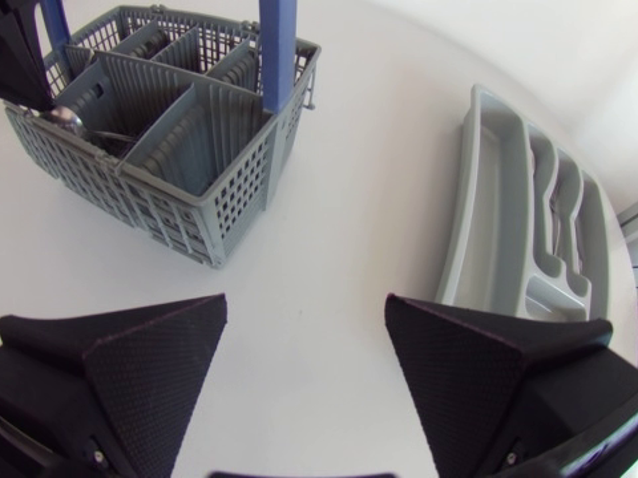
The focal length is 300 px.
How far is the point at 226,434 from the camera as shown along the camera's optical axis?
183mm

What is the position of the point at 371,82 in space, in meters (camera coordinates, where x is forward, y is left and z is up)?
(0.362, -0.072, 0.207)

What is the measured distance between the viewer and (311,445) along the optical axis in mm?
192

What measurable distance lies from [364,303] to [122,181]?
0.652 ft

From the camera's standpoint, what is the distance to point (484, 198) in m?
0.32

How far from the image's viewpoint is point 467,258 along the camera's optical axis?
0.28m

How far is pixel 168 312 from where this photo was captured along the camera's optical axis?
7.1 centimetres

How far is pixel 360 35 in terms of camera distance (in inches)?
16.36

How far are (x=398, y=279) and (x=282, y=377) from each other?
128 mm

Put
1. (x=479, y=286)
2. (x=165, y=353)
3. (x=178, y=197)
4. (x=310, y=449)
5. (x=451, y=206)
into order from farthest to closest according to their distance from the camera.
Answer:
(x=451, y=206), (x=479, y=286), (x=310, y=449), (x=178, y=197), (x=165, y=353)

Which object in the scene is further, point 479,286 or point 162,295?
point 479,286

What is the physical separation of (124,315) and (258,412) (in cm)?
17.1

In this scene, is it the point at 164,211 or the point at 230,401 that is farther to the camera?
the point at 230,401

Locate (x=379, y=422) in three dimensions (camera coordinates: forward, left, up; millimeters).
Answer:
(208, -49, -149)

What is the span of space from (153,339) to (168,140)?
150 millimetres

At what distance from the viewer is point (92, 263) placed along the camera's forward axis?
0.675ft

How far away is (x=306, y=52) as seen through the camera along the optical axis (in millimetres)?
193

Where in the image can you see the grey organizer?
[534,218]
